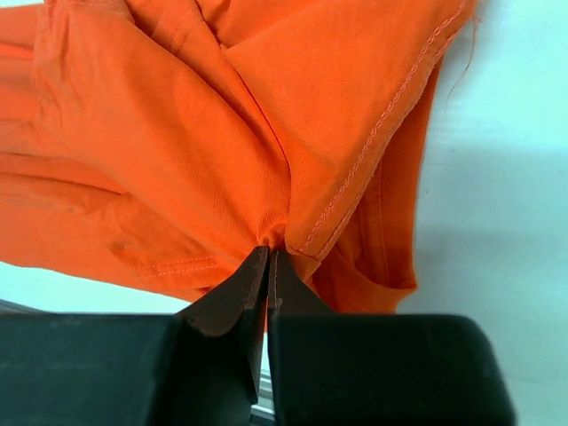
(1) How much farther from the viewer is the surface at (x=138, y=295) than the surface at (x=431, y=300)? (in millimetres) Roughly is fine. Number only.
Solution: 91
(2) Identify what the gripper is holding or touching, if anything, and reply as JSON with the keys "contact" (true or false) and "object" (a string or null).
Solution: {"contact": true, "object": "orange fabric"}
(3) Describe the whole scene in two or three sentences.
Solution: A bunched-up orange cloth, with visible seams along its edges, lies across a smooth, pale bluish-white surface. The dark jaws of a gripper reach in from the bottom of the view, with their tips together at a fold of the cloth. The right side of the surface is mostly bare, with a soft shadow and a loose thread near the cloth's edge.
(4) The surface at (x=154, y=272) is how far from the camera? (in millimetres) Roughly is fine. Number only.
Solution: 244
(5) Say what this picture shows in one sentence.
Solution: A dark two-fingered gripper is at a crumpled piece of orange fabric with stitched hems, lying on a pale surface.
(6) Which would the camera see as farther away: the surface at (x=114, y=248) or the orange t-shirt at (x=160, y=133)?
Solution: surface at (x=114, y=248)
